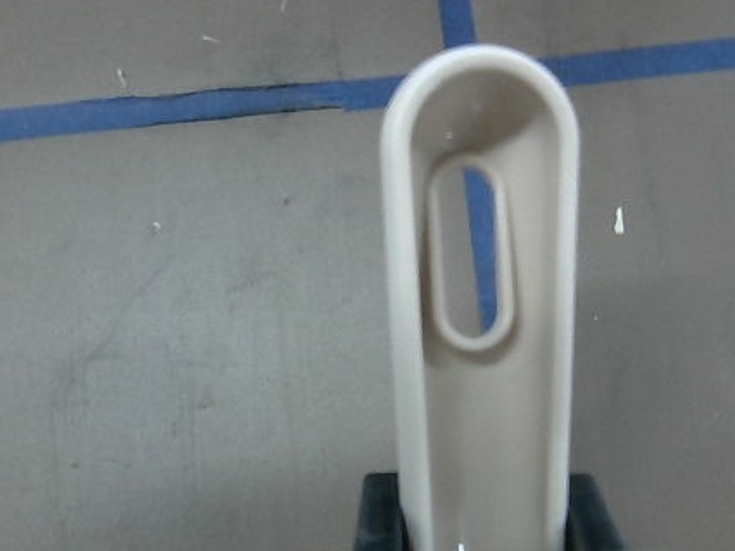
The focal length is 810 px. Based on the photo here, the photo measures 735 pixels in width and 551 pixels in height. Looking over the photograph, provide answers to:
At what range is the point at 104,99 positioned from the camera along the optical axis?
25.3 cm

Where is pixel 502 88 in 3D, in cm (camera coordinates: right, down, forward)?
(2.1, -2.9, 12.8)

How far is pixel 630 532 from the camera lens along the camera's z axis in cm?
21.5

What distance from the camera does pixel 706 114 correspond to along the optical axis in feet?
0.774

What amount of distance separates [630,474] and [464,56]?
142mm

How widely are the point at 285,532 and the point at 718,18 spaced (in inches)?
7.81

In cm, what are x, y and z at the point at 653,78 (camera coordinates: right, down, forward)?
(8.6, -5.9, 23.9)

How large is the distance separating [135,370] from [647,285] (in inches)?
5.88

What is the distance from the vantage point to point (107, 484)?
23.0 cm

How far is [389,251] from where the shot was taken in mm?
132

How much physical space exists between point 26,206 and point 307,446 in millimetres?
111

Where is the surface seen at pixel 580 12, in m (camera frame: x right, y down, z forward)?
(0.065, -0.080, 0.245)

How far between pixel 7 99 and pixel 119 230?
0.181 feet

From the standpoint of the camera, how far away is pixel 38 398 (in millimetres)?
237

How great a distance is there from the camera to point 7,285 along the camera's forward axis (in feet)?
0.802

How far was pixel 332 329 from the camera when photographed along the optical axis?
0.233 metres

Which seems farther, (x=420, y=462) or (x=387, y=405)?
(x=387, y=405)

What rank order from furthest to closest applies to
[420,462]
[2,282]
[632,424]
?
[2,282]
[632,424]
[420,462]

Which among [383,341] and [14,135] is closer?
[383,341]

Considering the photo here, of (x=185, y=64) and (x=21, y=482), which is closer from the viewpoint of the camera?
(x=21, y=482)

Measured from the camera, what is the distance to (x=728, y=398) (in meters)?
0.219

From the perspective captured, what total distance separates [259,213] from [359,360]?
5.3 cm

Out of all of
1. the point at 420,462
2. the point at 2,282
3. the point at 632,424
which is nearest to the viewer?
the point at 420,462
